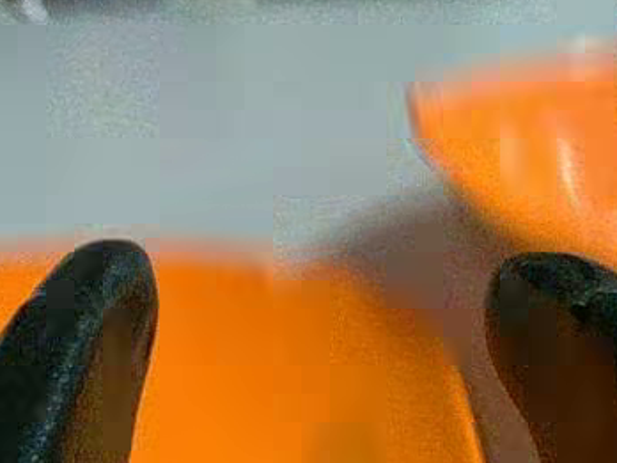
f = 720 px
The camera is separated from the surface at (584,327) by 3.1 inches.
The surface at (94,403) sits 2.8 inches from the camera.
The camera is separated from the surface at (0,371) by 2.6 inches.
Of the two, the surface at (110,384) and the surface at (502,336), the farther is the surface at (502,336).
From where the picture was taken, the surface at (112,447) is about 3.1 inches away.
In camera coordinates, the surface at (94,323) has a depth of 2.9 inches.
